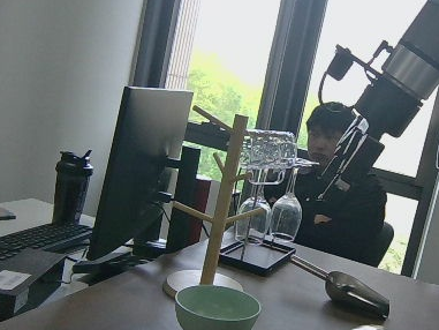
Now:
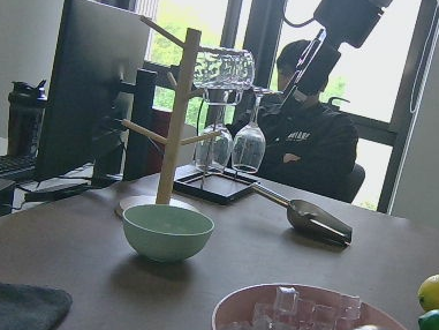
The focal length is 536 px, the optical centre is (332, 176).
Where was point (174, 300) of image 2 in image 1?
out of view
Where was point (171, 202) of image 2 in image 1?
[215, 279]
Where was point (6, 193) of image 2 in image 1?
[58, 268]
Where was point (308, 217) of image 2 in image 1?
[345, 289]
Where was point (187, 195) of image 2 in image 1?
[228, 267]
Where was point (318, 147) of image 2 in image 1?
[348, 208]
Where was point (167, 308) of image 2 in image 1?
out of view
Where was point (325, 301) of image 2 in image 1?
out of view
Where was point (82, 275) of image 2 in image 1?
out of view
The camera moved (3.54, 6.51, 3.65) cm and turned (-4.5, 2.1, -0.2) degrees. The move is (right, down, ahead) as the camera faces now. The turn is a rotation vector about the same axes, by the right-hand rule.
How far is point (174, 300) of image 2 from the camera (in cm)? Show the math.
Match in image 1: out of view, so can't triangulate
Estimated depth ~ 69.0 cm
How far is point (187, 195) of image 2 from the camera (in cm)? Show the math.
Match in image 1: (228, 267)
Lens distortion: small
Corrected for the turn = (228, 267) rotated by (4.5, -2.1, 0.2) degrees = (208, 224)
Shift in y = 224 - 195 = 29 px
Pixels from centre = 224 - 176 = 48 px
Depth = (focal length * move down - pixels from centre * move ahead) / shift = (536 * 6.51 - 48 * 3.65) / 29 = (3489.36 - 175.2) / 29 = 3314.16 / 29 = 114.3 cm
